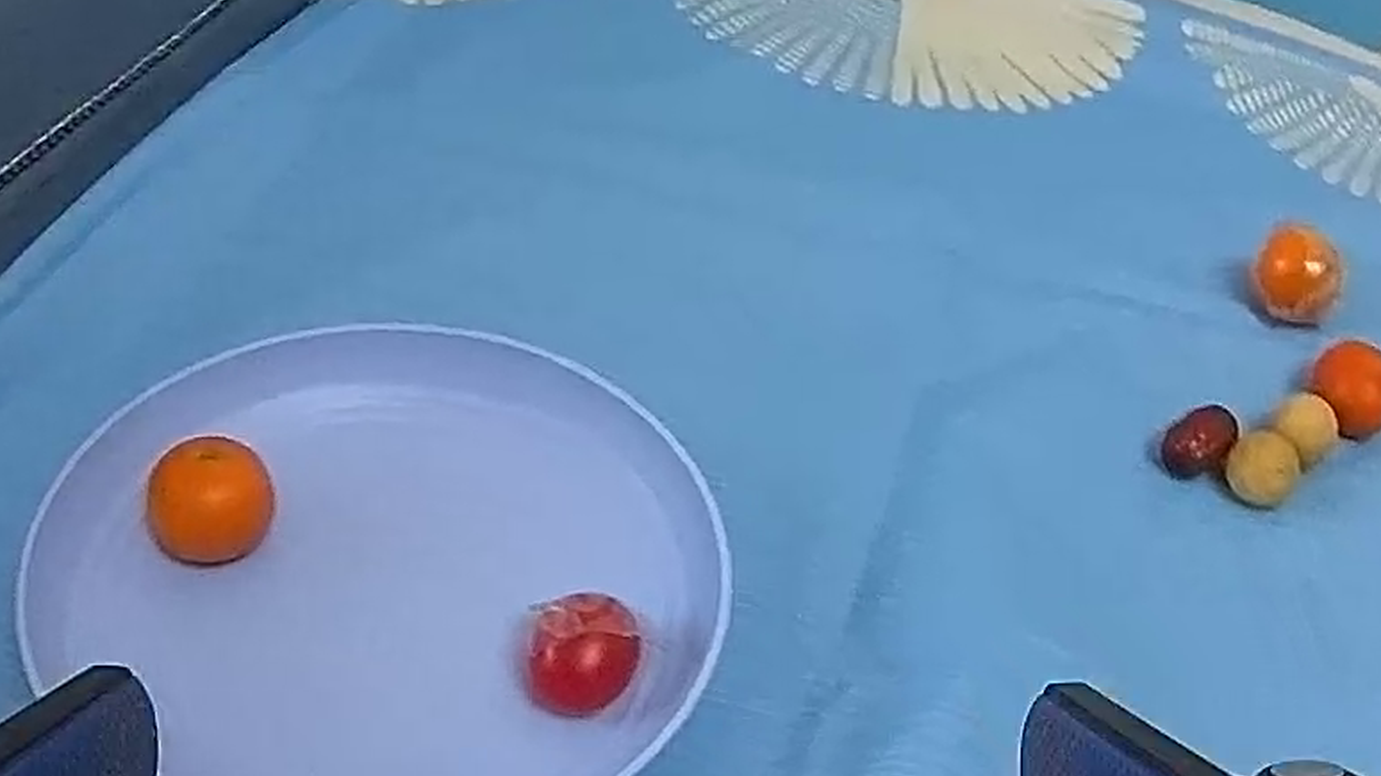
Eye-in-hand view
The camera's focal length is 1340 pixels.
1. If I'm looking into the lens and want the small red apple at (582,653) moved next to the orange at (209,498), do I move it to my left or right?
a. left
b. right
b.
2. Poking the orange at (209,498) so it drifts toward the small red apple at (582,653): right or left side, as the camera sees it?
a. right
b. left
b.
